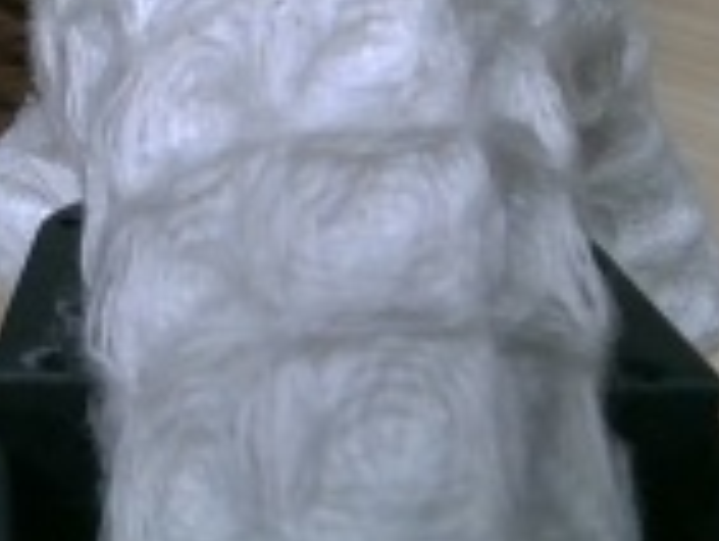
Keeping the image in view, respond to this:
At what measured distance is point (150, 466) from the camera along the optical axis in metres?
0.066

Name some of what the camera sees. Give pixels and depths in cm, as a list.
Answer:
- cloth (364, 252): 6.6 cm

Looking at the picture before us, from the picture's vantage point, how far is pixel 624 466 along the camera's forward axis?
0.076 m

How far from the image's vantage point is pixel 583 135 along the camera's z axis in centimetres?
9.0

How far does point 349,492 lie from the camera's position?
0.062 m

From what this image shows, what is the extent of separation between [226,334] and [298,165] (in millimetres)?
11

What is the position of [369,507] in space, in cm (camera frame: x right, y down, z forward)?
(0.0, 1.3, 6.2)

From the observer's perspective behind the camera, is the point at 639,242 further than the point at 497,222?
Yes

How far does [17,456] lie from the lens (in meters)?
0.075

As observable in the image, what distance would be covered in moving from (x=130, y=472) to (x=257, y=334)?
0.039ft

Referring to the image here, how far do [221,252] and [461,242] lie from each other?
0.047 feet

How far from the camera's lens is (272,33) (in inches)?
2.81

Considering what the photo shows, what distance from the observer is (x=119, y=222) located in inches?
2.83

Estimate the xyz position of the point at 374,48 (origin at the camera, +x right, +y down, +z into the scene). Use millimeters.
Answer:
(1, -14, 69)

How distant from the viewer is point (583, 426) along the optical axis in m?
0.071

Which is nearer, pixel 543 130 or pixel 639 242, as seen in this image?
pixel 543 130

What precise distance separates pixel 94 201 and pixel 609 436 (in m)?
0.038
